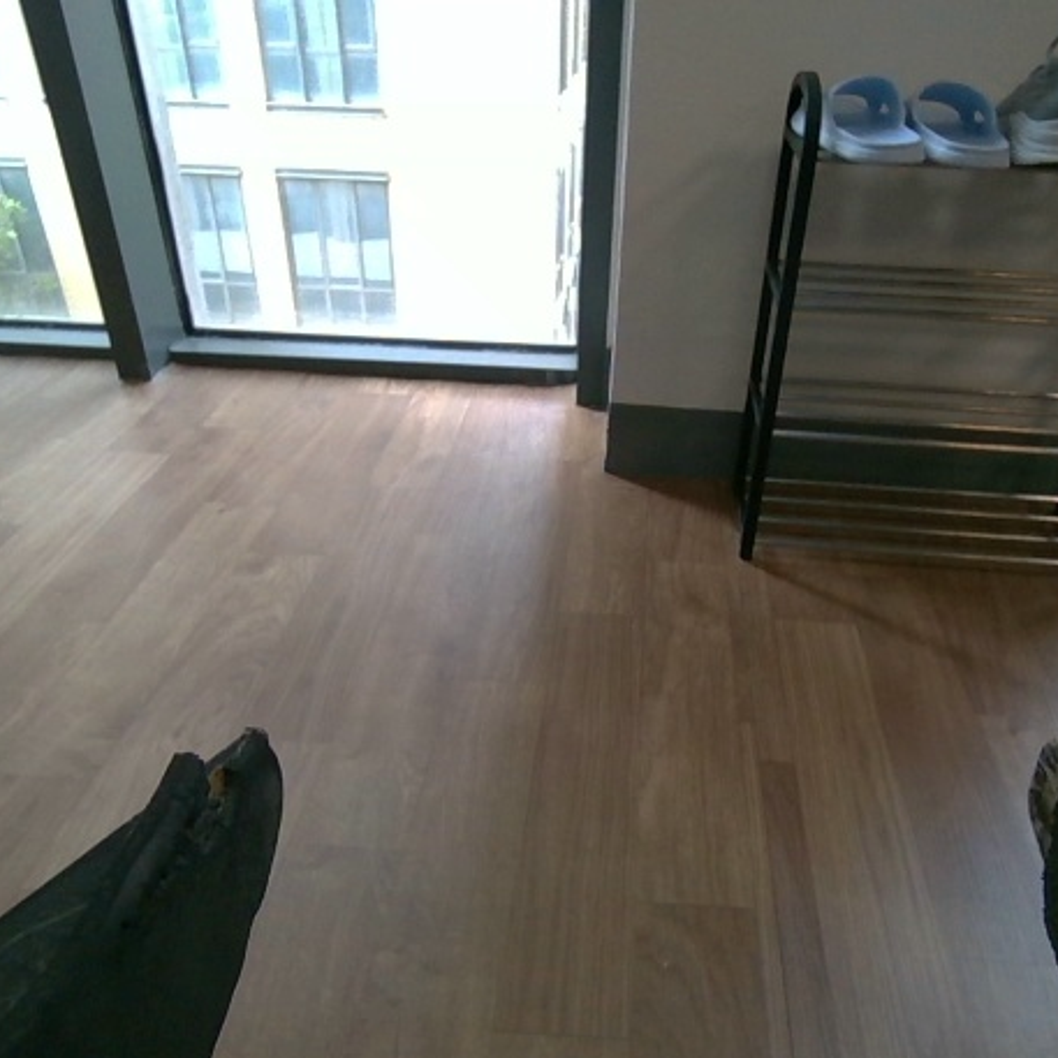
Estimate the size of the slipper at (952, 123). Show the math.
Physical size ≈ 8.5 cm
Endpoints: (910, 123), (996, 123)
Size in pixels = 996 − 910 = 86 px
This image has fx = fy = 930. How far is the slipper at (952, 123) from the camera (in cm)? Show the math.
Depth = focal length × physical size ÷ size in pixels = 930 × 8.5 ÷ 86 = 91.9 cm
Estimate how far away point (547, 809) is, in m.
0.81
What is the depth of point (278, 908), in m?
0.72
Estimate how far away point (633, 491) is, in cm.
129.8
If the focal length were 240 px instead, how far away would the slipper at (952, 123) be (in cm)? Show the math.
Depth = focal length × physical size ÷ size in pixels = 240 × 8.5 ÷ 86 = 23.7 cm
